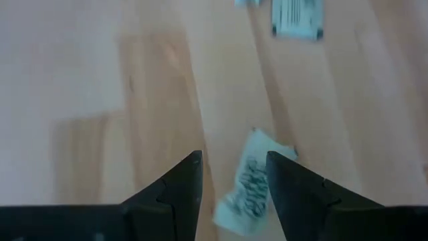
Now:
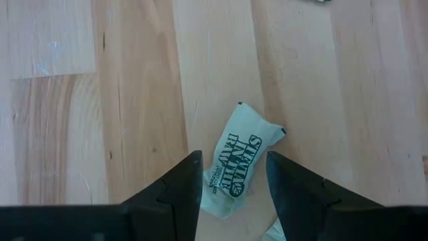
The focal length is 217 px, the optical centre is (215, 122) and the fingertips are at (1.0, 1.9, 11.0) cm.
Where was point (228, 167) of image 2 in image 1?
[250, 188]
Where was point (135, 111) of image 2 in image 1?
[162, 144]
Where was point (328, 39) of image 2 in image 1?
[324, 70]
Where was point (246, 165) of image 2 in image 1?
[266, 186]
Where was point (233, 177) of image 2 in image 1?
[255, 198]
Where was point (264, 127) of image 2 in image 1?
[277, 149]
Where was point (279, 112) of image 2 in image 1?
[289, 136]
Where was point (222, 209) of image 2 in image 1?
[246, 229]
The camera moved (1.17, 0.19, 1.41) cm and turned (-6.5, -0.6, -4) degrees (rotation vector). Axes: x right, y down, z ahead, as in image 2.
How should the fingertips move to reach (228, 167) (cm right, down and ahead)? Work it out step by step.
Same point in image 1: (250, 188)
Lens distortion: small
Corrected for the turn = (250, 188) rotated by (6.5, 0.6, 4) degrees = (248, 164)
Shift in x = 248 - 228 = 20 px
Pixels from centre = 248 - 215 = 33 px
Depth = (focal length * move right - pixels from centre * move ahead) / shift = (217 * 1.17 - 33 * 1.41) / 20 = (253.89 - 46.53) / 20 = 207.36 / 20 = 10.4 cm
Right of the camera = (x - centre x) * depth / focal length = (228 - 215) * 10.4 / 217 = 0.6 cm
Down from the camera = (y - centre y) * depth / focal length = (167 - 122) * 10.4 / 217 = 2.2 cm
Offset = (right, down, depth) - fingertips = (0.6, 2.2, 10.4) - (1.0, 1.9, 11.0) = (-0.4, 0.3, -0.6) cm
Between the fingers? yes
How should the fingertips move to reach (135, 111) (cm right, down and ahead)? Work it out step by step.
Same point in image 1: (162, 144)
Lens distortion: small
Corrected for the turn = (162, 144) rotated by (6.5, 0.6, 4) degrees = (164, 116)
Shift in x = 164 - 135 = 29 px
Pixels from centre = 164 - 215 = -51 px
Depth = (focal length * move right - pixels from centre * move ahead) / shift = (217 * 1.17 - (-51) * 1.41) / 29 = (253.89 - (-71.91)) / 29 = 325.8 / 29 = 11.2 cm
Right of the camera = (x - centre x) * depth / focal length = (135 - 215) * 11.2 / 217 = -4.1 cm
Down from the camera = (y - centre y) * depth / focal length = (111 - 122) * 11.2 / 217 = -0.6 cm
Offset = (right, down, depth) - fingertips = (-4.1, -0.6, 11.2) - (1.0, 1.9, 11.0) = (-5.1, -2.5, 0.2) cm
Between the fingers? no
